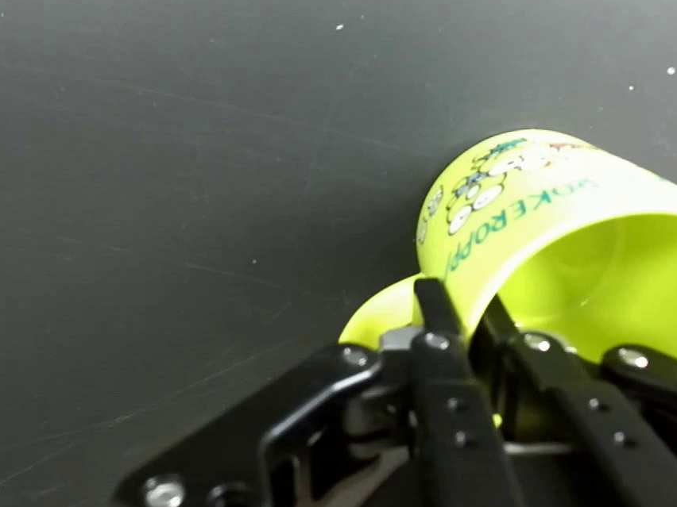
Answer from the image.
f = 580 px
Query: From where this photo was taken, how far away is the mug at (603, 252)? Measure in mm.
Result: 217
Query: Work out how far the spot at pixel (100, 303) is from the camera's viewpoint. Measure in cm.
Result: 24.9
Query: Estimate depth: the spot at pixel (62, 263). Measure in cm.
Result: 24.2
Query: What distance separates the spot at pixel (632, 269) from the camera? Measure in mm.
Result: 205
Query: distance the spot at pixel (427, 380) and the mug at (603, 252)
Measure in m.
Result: 0.140
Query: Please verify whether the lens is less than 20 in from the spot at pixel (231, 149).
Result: Yes
